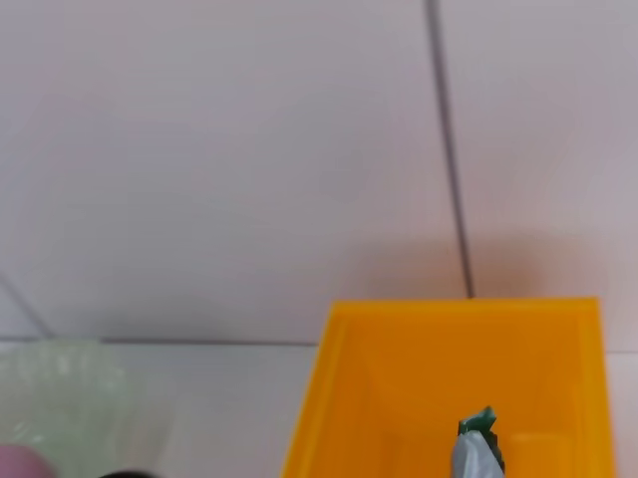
the spot at (586, 105) range from camera:
299 millimetres
farthest of the spot at (554, 339) and the spot at (171, 305):
the spot at (171, 305)
d(the spot at (446, 372), the spot at (512, 349)):
43 millimetres
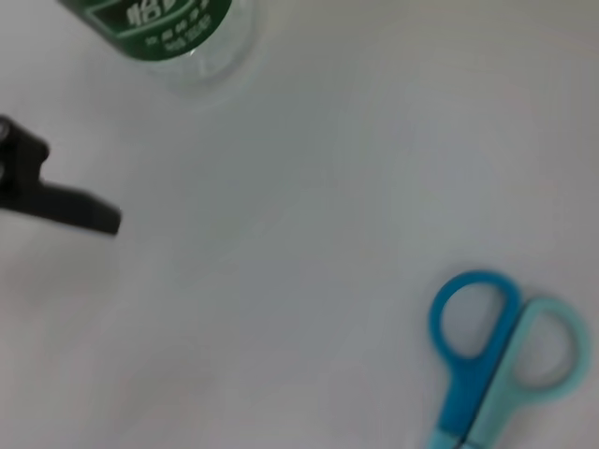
the spot at (538, 60) range from camera:
205 millimetres
d(the spot at (416, 168), the spot at (538, 60)):
57 millimetres
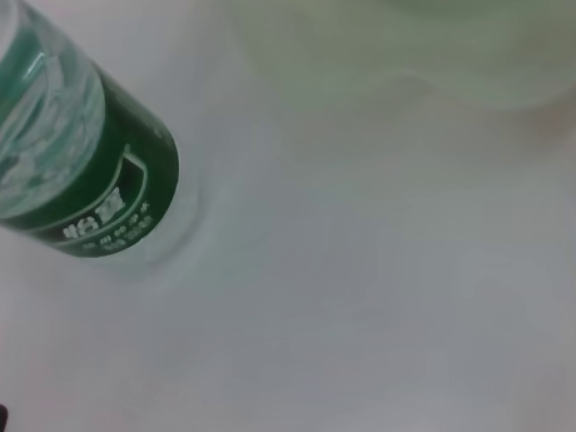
the spot at (363, 115) range from camera:
288 millimetres
d(the spot at (363, 115), the spot at (264, 38)):
56 millimetres
